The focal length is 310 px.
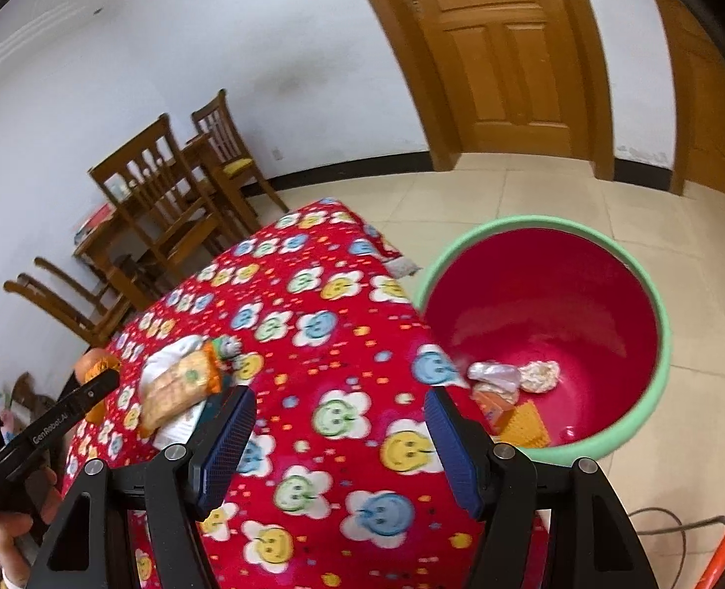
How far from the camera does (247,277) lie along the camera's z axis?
363mm

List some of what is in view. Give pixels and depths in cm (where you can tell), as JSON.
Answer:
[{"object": "crumpled silvery wrapper", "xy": [493, 376], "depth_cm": 37.9}, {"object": "bucket", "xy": [647, 289]}]

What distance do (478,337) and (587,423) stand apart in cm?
20.8

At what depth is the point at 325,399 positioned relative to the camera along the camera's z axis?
7.84 inches

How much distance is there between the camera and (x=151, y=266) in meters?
1.161

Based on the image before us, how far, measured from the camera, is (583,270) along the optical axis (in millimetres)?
266

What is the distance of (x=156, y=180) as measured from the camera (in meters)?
0.971

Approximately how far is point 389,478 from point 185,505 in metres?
0.125

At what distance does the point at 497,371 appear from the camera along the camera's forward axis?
0.376 metres

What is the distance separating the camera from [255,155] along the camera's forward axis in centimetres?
209.3

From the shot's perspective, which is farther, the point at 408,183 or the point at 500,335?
the point at 408,183

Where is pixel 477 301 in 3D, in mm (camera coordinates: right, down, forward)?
(133, 7, 339)

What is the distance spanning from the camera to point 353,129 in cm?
160.5

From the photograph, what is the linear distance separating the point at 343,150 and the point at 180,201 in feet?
3.461

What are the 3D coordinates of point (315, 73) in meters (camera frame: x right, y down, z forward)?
(-0.240, -1.245, 1.371)

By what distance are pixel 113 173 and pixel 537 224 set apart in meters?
1.259

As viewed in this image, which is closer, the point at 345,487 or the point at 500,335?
the point at 345,487
